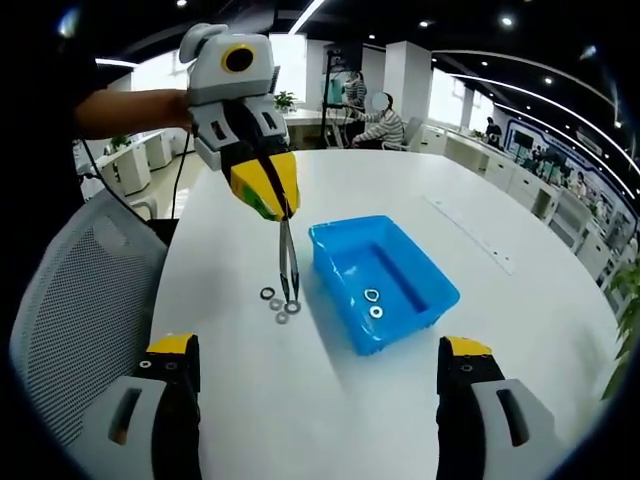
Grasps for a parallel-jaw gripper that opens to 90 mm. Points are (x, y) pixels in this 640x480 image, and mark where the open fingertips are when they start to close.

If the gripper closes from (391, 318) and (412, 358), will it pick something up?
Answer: Yes

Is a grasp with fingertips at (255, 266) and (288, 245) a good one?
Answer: No

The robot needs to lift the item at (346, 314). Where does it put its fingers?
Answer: [[309, 275], [341, 271]]

